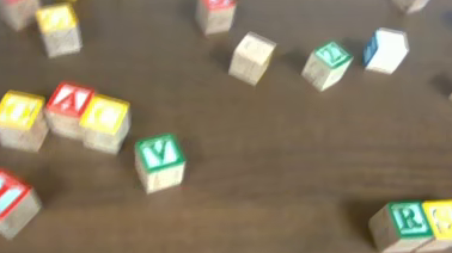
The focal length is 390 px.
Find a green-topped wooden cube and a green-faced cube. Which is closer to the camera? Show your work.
Green-topped wooden cube: at (330, 57), depth: about 37.9 cm
Green-faced cube: at (159, 159), depth: about 29.3 cm
Comparison: 29.3 < 37.9
Closer: green-faced cube
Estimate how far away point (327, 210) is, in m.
0.326
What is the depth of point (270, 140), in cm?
35.5
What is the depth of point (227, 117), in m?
0.362
